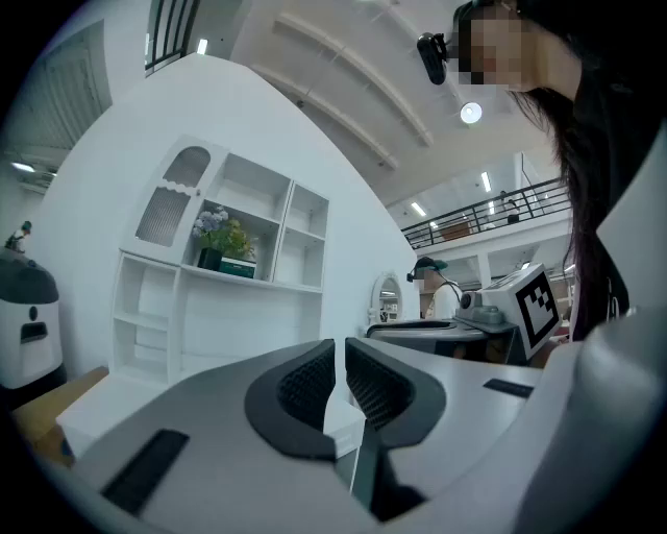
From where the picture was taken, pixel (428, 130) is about 4160 millimetres away.
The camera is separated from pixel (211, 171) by 578 millimetres.
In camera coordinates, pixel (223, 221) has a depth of 679 millimetres.
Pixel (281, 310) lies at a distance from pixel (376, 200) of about 1784 millimetres.
